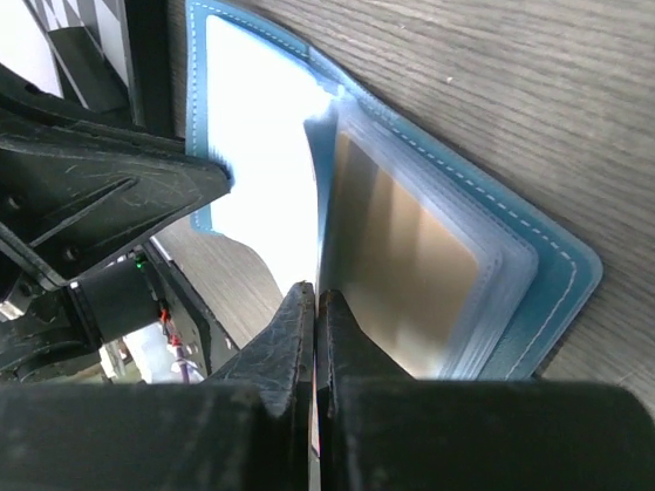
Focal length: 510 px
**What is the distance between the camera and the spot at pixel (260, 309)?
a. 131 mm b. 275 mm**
b

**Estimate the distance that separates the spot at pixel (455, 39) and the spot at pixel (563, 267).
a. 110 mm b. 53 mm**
b

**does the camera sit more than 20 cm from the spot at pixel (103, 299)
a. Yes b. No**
a

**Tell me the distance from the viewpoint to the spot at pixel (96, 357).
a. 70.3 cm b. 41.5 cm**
b

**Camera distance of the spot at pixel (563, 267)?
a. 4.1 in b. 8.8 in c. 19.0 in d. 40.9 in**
a

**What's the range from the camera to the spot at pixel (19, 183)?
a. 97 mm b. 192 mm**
b

